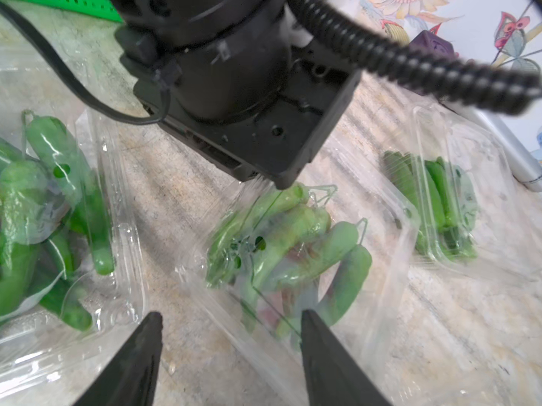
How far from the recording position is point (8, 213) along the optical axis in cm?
12.2

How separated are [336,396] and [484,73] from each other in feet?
0.287

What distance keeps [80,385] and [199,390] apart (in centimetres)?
7.7

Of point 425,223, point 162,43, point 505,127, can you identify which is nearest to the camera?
point 162,43

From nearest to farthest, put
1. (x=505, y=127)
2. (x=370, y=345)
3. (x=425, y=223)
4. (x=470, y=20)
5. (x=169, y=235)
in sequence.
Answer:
1. (x=169, y=235)
2. (x=370, y=345)
3. (x=425, y=223)
4. (x=470, y=20)
5. (x=505, y=127)

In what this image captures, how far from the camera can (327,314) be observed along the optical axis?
0.200 metres

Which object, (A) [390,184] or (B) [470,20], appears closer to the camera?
(A) [390,184]

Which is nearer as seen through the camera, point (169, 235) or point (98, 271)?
point (98, 271)

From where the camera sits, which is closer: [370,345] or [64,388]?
[64,388]

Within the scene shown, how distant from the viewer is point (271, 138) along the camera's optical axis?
0.339 feet

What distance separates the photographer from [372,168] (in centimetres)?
34.8

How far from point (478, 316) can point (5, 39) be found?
1.828 ft

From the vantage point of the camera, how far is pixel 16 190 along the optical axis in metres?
0.122

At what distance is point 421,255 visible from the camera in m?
0.332

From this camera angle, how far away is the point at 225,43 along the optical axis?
73 millimetres

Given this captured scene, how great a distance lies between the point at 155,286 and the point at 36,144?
0.121 metres

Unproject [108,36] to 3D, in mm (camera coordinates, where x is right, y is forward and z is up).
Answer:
(-166, 225, 158)

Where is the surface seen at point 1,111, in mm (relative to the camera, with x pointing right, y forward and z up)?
(-211, 163, 66)

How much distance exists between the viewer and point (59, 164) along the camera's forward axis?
0.446ft

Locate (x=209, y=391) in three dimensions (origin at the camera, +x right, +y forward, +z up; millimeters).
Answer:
(-46, 185, -125)

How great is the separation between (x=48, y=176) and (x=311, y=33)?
15.9 centimetres

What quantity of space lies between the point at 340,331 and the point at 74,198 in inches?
9.48

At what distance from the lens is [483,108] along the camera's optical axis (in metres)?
0.076
